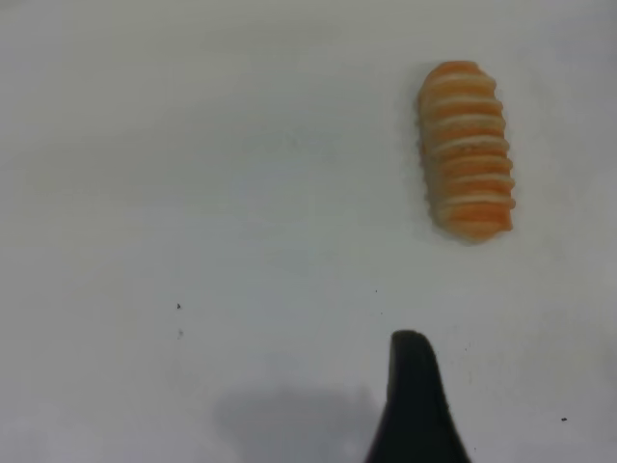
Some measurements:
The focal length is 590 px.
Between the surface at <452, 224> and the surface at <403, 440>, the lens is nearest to the surface at <403, 440>.
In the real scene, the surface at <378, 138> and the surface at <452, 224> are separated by 10.2 cm, point to point.
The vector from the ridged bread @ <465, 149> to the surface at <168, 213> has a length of 23.9 cm.
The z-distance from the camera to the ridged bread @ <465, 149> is 45.3 cm.
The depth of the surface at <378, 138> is 49.9 cm.
